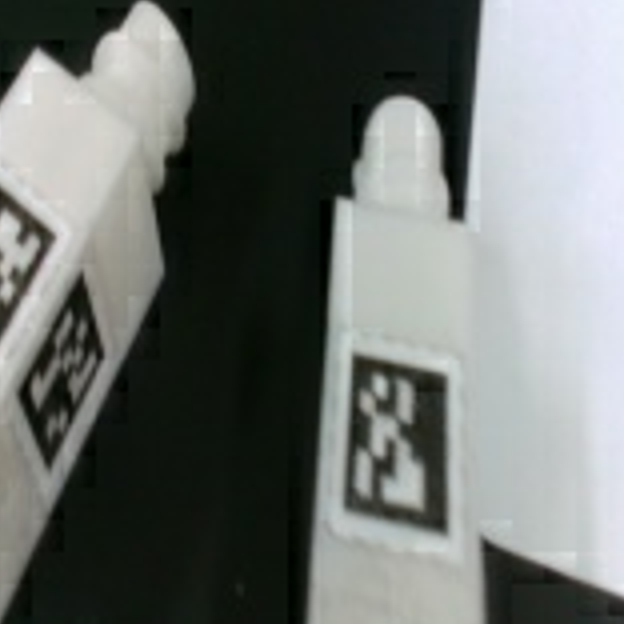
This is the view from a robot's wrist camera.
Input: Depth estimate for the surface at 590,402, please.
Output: The depth is 16 cm.
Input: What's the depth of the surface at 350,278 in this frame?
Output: Looks like 14 cm.
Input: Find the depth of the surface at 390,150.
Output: About 16 cm from the camera.
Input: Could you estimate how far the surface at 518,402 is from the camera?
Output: Looks like 16 cm.
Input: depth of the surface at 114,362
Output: Close to 16 cm.
